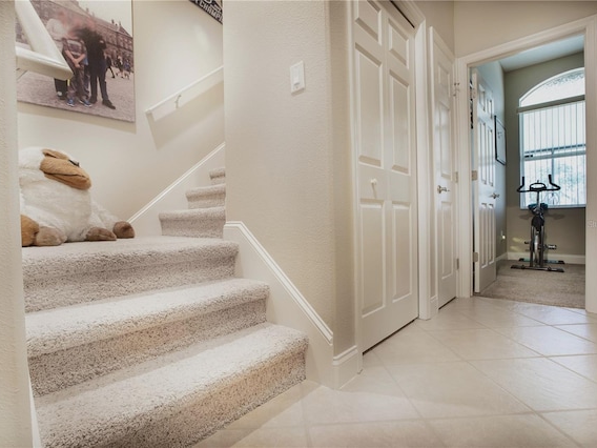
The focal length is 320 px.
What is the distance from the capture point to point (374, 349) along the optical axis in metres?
1.67

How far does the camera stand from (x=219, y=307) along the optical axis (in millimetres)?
1275

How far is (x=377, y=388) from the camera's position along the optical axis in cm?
127

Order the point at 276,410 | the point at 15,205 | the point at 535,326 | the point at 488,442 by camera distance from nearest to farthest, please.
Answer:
the point at 15,205 → the point at 488,442 → the point at 276,410 → the point at 535,326

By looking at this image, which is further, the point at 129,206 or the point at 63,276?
the point at 129,206

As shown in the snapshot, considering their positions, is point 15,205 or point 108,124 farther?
point 108,124

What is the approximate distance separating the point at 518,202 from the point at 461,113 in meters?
3.19

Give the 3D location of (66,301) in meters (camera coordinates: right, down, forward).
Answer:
(-0.83, 0.28, 1.12)

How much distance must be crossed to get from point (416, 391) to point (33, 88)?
2.49 meters

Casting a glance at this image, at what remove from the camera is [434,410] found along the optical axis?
1119 mm

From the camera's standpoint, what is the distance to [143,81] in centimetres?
230

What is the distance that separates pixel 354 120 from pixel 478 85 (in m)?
2.31

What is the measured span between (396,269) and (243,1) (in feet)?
5.46

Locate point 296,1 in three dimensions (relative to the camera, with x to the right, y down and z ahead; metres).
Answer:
(-0.01, -0.96, 1.38)

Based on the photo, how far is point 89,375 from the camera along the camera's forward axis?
954 mm

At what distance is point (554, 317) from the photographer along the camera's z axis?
85.8 inches

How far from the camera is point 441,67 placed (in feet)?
8.20

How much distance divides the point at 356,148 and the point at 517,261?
15.7 feet

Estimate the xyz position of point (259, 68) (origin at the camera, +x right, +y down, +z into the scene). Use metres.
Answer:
(-0.19, -0.76, 1.56)

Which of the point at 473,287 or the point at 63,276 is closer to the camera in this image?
the point at 63,276

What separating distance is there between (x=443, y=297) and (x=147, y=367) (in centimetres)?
215

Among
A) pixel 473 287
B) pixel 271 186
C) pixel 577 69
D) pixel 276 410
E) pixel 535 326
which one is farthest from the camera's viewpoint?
pixel 577 69

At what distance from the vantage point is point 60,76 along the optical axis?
3.76 feet
